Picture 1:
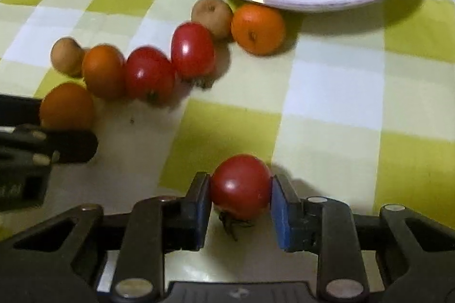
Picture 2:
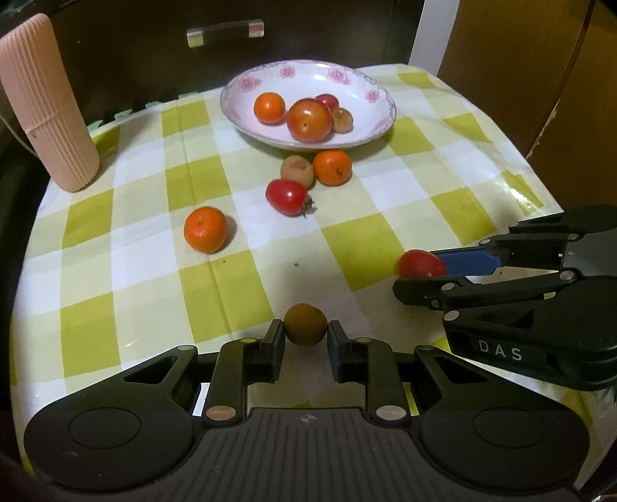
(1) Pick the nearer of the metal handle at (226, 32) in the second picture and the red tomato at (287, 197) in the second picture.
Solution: red tomato
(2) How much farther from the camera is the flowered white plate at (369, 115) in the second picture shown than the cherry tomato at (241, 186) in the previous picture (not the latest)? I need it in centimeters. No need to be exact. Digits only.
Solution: 15
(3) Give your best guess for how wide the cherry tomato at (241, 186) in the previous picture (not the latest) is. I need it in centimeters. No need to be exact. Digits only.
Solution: 3
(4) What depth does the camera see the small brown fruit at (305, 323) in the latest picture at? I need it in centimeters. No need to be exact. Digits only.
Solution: 15
